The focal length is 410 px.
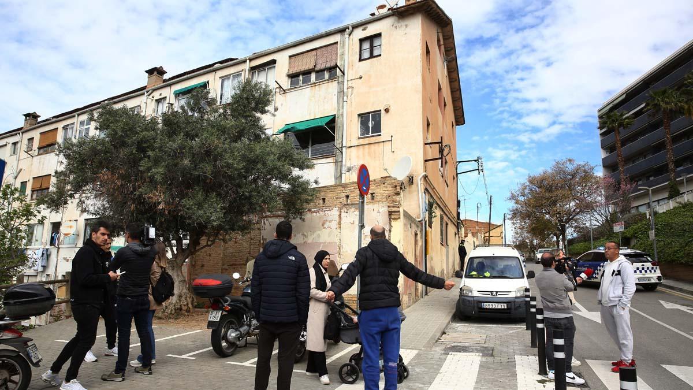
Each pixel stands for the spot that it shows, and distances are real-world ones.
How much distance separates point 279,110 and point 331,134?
126 inches

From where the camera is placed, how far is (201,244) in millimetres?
15430

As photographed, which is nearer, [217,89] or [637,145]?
[217,89]

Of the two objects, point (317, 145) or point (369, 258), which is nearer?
point (369, 258)

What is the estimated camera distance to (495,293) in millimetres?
10336

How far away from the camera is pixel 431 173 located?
17.9 m

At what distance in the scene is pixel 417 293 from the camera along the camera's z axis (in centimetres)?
1415

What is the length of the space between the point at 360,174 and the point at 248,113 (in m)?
6.12

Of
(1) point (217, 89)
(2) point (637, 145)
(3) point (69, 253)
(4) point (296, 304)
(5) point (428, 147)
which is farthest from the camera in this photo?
(2) point (637, 145)

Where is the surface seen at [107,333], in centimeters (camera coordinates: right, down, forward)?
(-387, 223, 659)

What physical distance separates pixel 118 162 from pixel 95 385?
24.9 ft

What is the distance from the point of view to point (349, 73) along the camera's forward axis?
18016 mm

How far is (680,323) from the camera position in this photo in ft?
33.6

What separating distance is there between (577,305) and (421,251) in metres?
5.27

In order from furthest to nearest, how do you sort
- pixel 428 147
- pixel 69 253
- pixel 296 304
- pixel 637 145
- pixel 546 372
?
pixel 637 145 > pixel 69 253 > pixel 428 147 > pixel 546 372 > pixel 296 304

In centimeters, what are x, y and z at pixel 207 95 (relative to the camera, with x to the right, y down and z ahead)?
(-428, -305, 1250)

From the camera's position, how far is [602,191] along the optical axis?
3962cm

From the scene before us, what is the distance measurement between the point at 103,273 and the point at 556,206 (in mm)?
44270

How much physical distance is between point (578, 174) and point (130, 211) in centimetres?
4287

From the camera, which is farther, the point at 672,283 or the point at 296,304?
the point at 672,283

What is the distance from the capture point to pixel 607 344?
7918 mm

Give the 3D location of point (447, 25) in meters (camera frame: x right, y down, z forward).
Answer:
(4.97, -8.30, 19.95)

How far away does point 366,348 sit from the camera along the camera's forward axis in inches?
175
